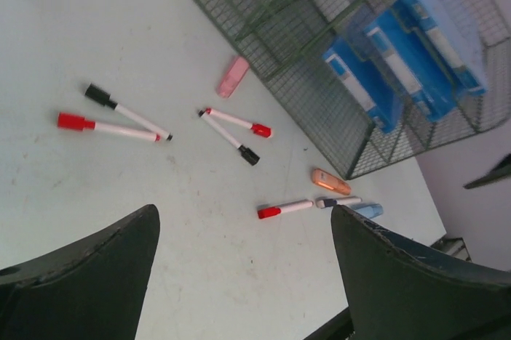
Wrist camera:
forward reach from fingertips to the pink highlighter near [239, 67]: 35 cm
